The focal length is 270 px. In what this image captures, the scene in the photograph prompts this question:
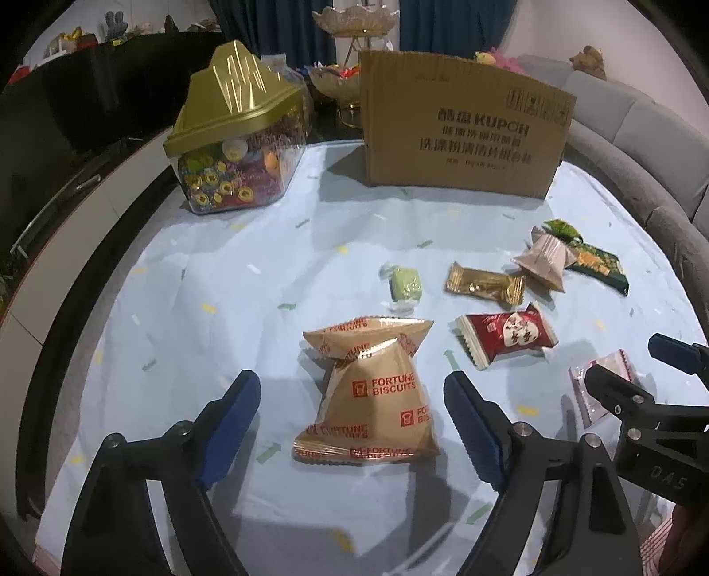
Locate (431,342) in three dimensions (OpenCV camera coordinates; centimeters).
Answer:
(4.8, 2.5, 15.8)

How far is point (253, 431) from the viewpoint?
127 millimetres

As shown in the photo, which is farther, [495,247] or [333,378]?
[495,247]

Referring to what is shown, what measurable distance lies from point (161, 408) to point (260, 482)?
0.081 m

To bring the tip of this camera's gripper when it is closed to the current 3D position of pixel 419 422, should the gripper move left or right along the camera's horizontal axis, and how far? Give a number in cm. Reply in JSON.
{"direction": "right", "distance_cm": 3.0}

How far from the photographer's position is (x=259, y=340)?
0.163m

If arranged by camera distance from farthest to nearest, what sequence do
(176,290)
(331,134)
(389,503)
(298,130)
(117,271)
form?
(117,271) > (331,134) > (298,130) > (176,290) > (389,503)

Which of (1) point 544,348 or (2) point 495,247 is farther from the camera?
(2) point 495,247

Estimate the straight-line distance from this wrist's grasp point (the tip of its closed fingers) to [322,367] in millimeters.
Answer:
26

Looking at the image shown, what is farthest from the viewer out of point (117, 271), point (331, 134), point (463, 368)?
point (117, 271)

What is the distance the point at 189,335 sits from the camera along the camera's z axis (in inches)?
6.59

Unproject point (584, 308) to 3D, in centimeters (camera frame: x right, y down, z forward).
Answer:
(19.2, 0.6, 16.3)

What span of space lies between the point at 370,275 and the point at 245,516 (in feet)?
0.564

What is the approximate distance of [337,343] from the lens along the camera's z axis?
4.88 inches

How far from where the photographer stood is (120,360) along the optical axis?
15.1 cm

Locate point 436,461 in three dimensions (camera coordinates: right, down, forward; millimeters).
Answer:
(42, 79, 114)

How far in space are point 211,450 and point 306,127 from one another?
528mm

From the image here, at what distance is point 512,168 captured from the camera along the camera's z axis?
239 millimetres

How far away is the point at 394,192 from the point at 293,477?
0.262 m

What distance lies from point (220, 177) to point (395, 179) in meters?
0.183

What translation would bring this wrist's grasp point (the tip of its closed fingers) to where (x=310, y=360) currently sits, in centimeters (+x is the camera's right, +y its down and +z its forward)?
(-2.3, -0.1, 2.4)

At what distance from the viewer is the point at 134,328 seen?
17.0 centimetres

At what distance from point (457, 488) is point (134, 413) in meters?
0.199

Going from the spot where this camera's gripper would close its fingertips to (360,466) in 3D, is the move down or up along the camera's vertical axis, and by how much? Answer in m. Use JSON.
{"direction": "down", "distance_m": 0.046}

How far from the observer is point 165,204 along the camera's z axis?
117.9cm

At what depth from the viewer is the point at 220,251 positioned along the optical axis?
22.2 centimetres

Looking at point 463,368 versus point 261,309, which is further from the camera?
point 261,309
